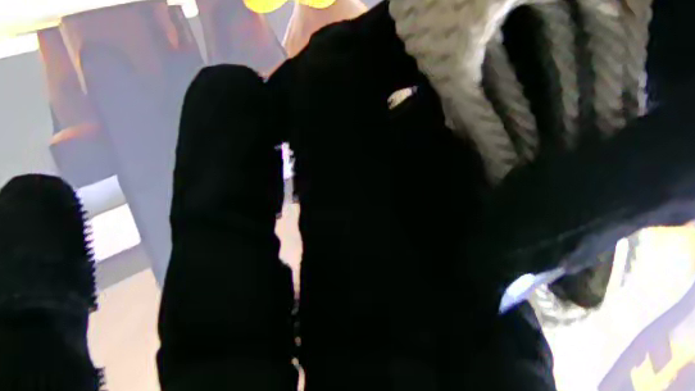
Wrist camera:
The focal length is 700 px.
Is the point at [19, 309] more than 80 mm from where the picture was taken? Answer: Yes
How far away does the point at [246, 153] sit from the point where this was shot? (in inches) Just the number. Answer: 4.4
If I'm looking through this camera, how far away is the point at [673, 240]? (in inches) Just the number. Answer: 37.0
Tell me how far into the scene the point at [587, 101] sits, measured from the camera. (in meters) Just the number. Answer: 0.122
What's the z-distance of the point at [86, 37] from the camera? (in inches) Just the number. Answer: 17.0
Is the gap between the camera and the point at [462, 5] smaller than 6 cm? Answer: No
